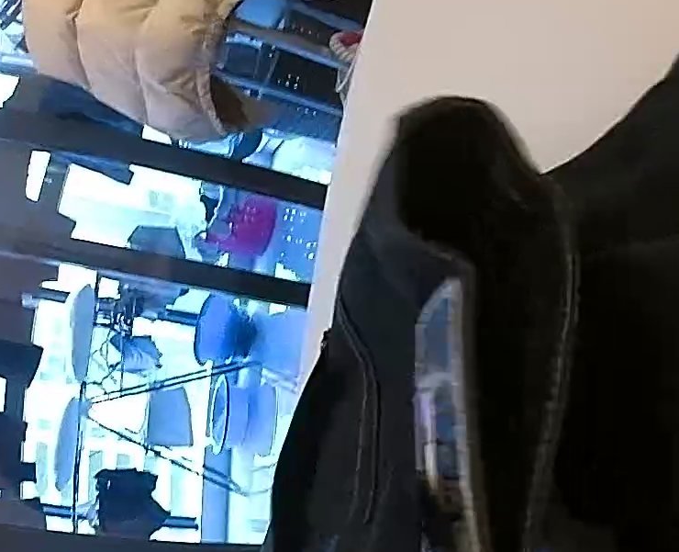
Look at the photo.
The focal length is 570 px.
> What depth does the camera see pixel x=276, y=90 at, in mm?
Approximately 1538 millimeters.
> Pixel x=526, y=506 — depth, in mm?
87 millimeters or so.
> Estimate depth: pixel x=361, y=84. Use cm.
41.0 centimeters.
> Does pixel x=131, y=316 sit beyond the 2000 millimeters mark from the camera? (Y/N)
Y
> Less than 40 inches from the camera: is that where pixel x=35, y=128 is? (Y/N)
N
